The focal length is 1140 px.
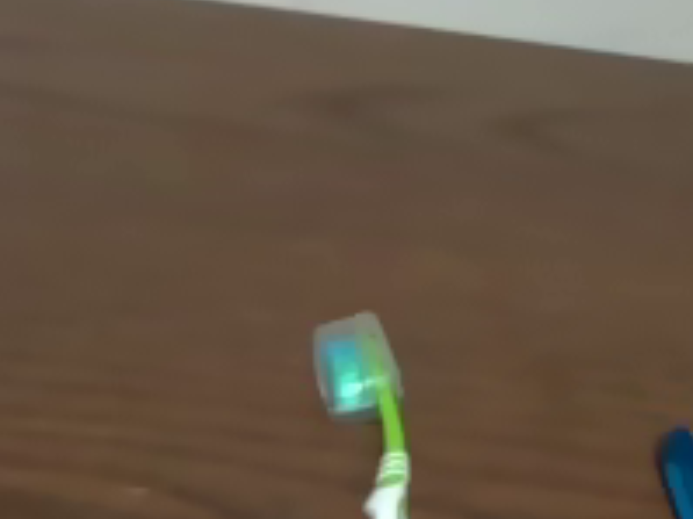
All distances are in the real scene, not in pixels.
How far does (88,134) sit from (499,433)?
0.745 feet

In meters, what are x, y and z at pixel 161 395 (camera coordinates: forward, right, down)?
(0.365, -0.052, 0.040)

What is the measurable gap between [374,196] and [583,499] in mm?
175

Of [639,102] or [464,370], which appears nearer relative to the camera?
[464,370]

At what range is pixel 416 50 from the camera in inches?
22.90

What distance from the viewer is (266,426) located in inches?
13.97

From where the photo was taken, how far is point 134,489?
0.333 meters

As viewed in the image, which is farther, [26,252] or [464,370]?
[26,252]

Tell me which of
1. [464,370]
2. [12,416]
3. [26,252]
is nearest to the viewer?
[12,416]

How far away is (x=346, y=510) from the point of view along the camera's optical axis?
0.327m

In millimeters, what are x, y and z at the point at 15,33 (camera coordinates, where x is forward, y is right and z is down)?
(562, -144, -103)

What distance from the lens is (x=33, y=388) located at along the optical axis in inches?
14.38

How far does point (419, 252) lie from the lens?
0.435 metres

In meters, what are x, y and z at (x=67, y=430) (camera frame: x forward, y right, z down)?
(0.352, -0.075, 0.048)

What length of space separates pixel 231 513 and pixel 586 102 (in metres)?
0.305

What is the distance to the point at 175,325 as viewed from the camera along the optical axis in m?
0.393

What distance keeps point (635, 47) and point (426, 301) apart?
263 millimetres

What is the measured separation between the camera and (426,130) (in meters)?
0.513

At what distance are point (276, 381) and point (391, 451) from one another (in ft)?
0.174

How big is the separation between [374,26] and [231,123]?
0.426 feet

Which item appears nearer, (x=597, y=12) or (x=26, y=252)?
(x=26, y=252)

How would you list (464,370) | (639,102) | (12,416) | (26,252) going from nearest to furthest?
(12,416) → (464,370) → (26,252) → (639,102)

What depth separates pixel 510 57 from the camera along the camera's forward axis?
584mm
